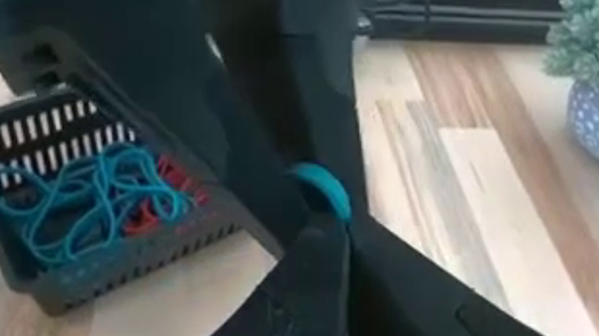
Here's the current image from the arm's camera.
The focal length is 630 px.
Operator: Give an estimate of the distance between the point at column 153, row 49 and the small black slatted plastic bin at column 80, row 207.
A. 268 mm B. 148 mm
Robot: A. 268 mm
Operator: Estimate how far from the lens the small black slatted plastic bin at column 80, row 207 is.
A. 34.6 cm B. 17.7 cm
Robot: A. 34.6 cm
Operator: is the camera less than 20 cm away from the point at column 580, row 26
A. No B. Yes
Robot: A. No
